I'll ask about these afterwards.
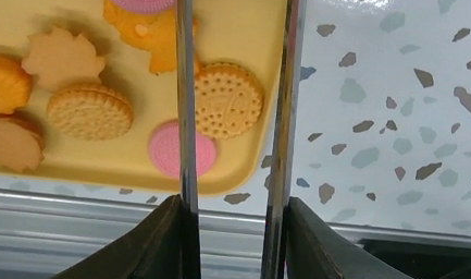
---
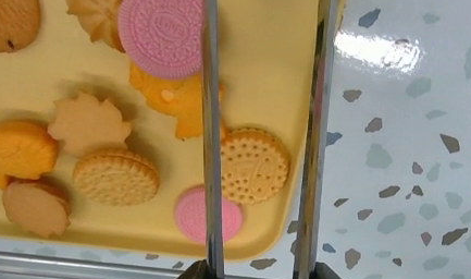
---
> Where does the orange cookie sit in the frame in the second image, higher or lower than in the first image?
lower
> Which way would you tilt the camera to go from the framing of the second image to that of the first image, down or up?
down
